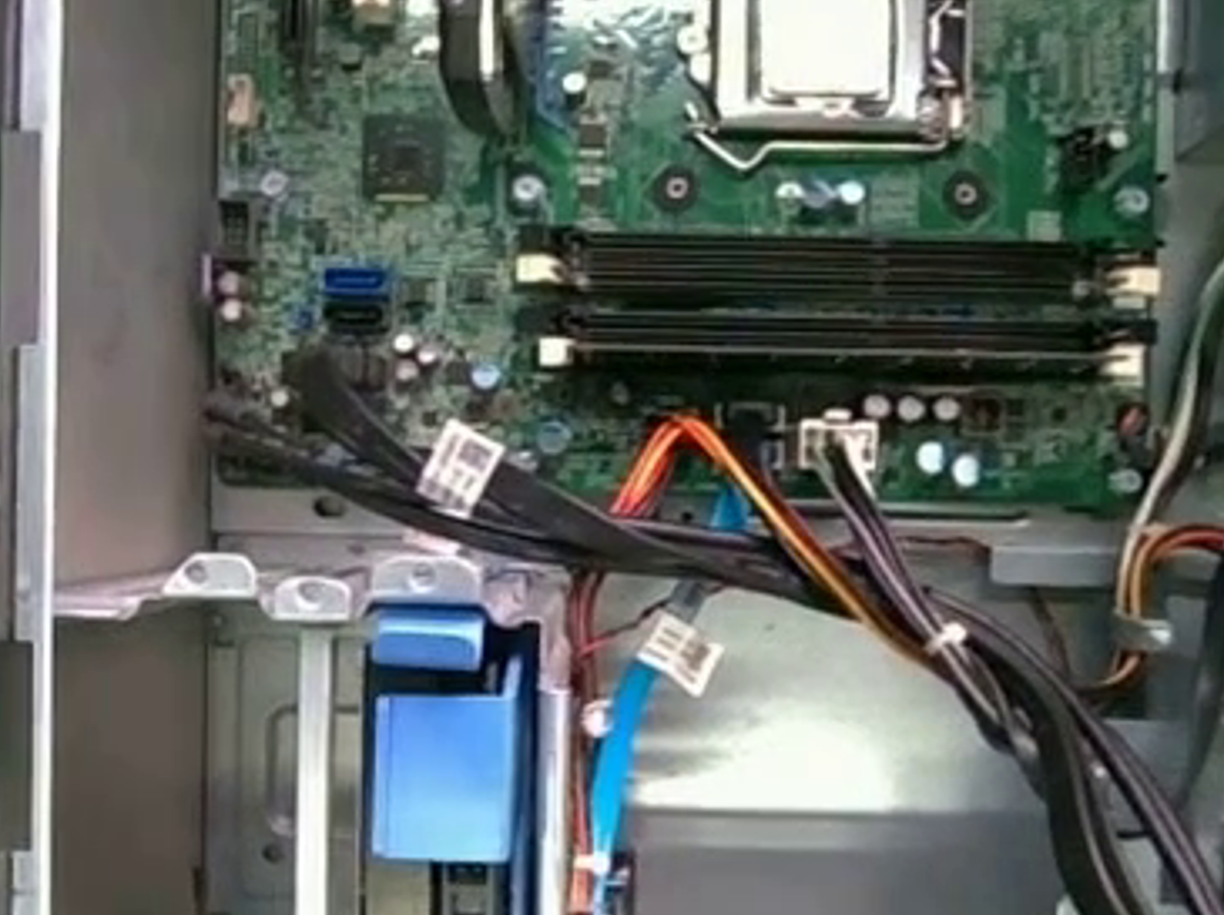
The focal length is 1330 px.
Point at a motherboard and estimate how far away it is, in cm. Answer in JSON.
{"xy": [685, 55], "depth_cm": 34.6}
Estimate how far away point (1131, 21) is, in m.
0.345
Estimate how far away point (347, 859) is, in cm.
21.6
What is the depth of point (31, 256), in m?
0.197
